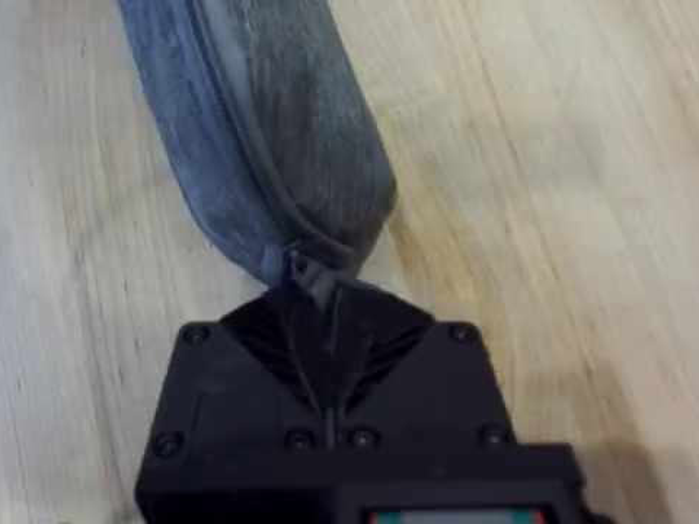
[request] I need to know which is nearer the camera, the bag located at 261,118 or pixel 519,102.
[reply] The bag located at 261,118 is closer.
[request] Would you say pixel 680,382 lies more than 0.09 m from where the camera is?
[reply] Yes
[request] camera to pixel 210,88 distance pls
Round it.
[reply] About 0.18 m from the camera.
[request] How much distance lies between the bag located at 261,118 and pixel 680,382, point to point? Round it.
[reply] About 0.19 m.
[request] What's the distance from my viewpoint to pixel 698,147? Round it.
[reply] That's 0.23 m.
